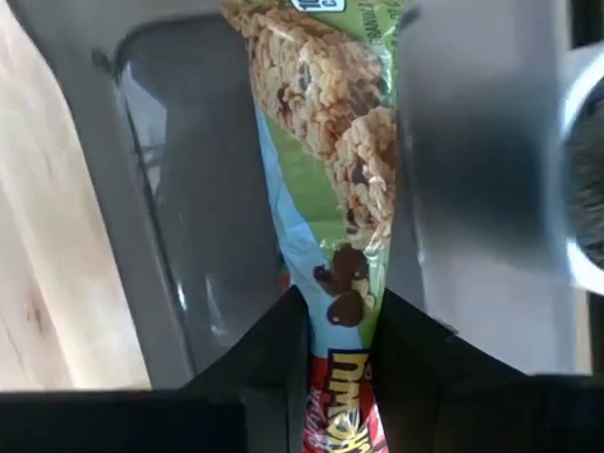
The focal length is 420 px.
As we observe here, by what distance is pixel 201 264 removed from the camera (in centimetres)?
18.4

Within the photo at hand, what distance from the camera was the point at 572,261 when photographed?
13.9cm

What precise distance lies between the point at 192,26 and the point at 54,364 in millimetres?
154

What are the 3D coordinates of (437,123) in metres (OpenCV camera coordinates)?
(0.066, -0.051, 0.204)

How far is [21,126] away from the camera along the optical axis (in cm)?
15.8

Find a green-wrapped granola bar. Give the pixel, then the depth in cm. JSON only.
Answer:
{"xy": [330, 150], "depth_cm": 7.8}

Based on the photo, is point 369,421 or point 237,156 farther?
point 237,156

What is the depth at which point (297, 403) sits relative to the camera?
0.071 metres

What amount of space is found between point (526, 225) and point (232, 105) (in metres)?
0.125

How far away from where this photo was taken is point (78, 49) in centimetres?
16.0

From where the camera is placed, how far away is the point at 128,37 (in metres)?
0.164

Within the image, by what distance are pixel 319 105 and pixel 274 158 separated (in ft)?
0.045

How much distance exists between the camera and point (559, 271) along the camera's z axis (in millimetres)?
141

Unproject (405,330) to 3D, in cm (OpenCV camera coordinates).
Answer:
(1.9, 1.9, 7.6)

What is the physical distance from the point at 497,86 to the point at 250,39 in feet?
0.568

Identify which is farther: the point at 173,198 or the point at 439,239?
the point at 439,239

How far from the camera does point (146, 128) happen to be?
0.170 meters

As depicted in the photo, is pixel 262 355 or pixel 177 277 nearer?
pixel 262 355
